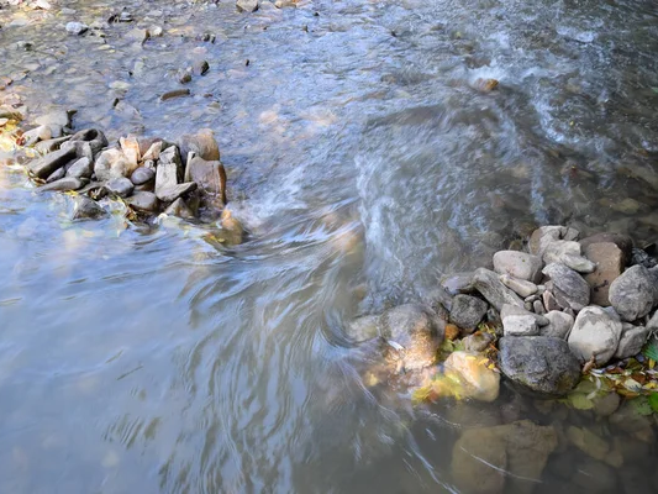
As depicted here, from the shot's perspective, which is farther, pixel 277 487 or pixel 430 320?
pixel 430 320

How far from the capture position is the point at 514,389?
10.8ft

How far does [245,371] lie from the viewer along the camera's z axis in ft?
11.4

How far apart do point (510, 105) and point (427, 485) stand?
15.7 feet

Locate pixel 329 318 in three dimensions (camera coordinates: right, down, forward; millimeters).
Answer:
(0, 523, 3859)

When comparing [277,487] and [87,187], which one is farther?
[87,187]

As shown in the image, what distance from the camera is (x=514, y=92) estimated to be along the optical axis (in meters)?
6.46

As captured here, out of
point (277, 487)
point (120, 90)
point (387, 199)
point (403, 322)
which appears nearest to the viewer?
point (277, 487)

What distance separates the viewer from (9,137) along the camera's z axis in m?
5.73

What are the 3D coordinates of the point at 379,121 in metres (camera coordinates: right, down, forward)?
(0.58, -1.44, 6.02)

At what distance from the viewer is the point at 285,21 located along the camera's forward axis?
8529 mm

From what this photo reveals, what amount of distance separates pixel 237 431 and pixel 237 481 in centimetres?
30

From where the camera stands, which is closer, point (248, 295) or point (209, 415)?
point (209, 415)

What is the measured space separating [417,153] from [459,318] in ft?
7.77

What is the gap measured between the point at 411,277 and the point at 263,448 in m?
1.78

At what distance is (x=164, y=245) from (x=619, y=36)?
278 inches

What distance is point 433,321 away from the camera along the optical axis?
3.62 m

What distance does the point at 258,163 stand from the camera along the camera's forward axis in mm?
5486

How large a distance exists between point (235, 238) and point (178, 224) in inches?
21.9

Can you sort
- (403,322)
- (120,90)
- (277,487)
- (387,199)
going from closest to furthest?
(277,487), (403,322), (387,199), (120,90)

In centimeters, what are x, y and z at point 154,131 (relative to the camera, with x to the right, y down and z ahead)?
(-197, -131, 592)

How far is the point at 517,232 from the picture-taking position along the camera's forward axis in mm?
4514

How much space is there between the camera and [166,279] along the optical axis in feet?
13.6
